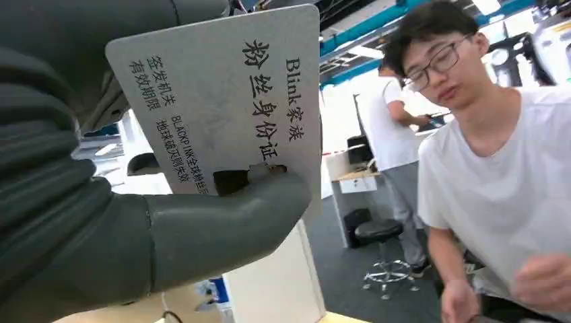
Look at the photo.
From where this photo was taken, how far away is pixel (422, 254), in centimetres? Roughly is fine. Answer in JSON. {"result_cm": 195}
